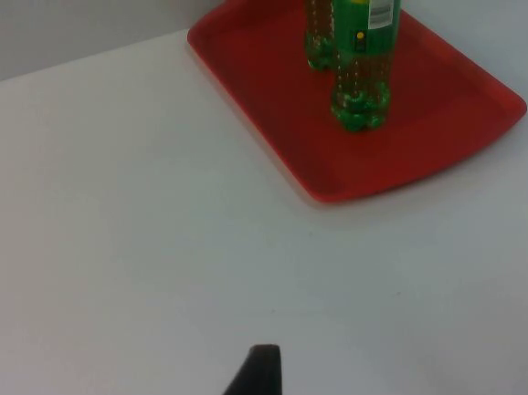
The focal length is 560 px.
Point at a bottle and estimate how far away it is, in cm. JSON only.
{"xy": [366, 23], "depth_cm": 48.7}
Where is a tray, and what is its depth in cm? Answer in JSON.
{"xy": [451, 109], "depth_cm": 60.1}
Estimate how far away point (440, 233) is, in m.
0.50
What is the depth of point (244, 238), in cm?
50.6
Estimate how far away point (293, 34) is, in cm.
70.8
